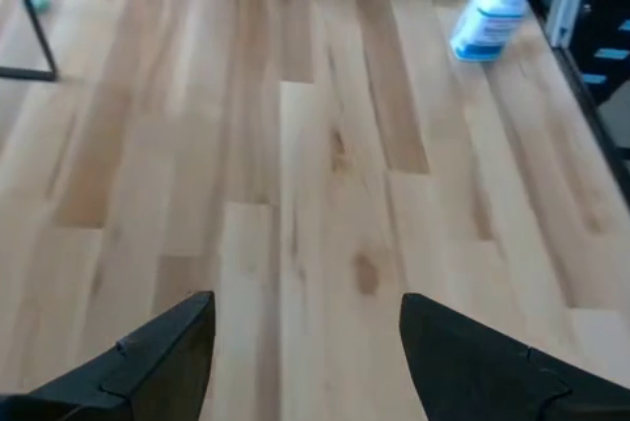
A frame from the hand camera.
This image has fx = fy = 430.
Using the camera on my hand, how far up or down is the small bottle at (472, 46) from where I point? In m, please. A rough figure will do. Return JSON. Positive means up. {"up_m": 0.10}
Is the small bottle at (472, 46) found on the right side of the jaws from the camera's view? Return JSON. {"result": true}
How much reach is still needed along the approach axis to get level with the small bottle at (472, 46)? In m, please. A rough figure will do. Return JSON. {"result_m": 0.39}
